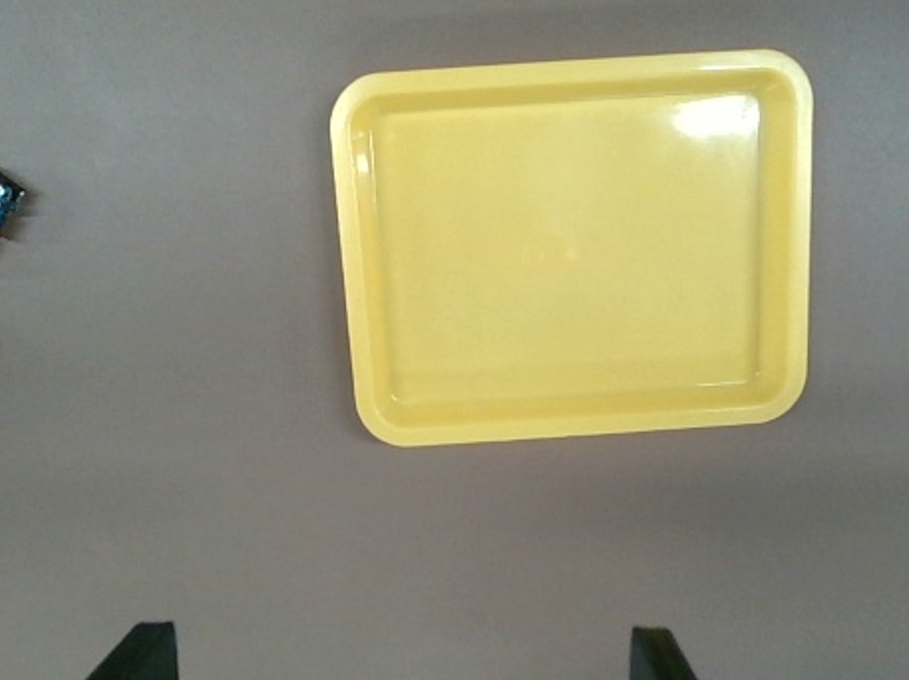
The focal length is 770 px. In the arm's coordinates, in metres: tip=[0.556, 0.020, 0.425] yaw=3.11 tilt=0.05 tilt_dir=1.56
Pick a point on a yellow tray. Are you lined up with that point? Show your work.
Yellow tray: pixel (577, 241)
Going straight down, the gripper lands at: (441, 348)
Offset right in the image ≈ 0.102 m
Offset up in the image ≈ 0.078 m
Image right, in the arm's axes = (cos(yaw), sin(yaw)) = (cos(3.11), sin(3.11)) = (-1.000, 0.032)
Image up, in the arm's axes = (-sin(yaw), cos(yaw)) = (-0.032, -1.000)
Move = offset right × image right + offset up × image up = 0.102 × (-1.000, 0.032) + 0.078 × (-0.032, -1.000) = (-0.104, -0.075) m
Goal = tip + move = (0.556, 0.020) + (-0.104, -0.075) = (0.452, -0.055) m
Distance to move = √((-0.104)² + (-0.075)²) = 0.128 m
Lined up (within 0.02 m)? 0.128 ≥ 0.02, so no
